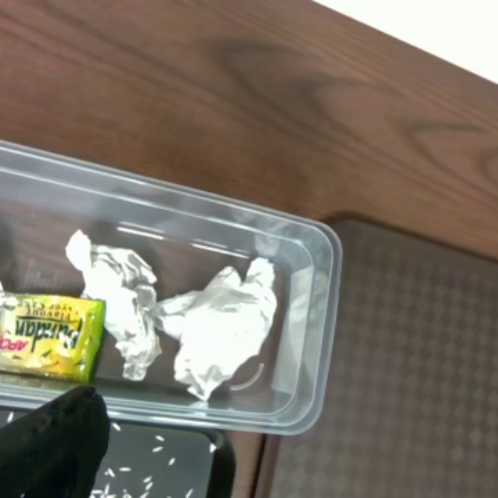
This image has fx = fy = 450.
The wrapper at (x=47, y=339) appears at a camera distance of 305 millimetres.
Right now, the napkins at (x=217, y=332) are 237 millimetres from the gripper tips.
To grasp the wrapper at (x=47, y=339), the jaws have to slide left.
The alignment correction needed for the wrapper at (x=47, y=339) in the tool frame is 180 millimetres to the left and 117 millimetres down.
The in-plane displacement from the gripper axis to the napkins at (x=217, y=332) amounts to 67 millimetres to the left and 123 millimetres down.
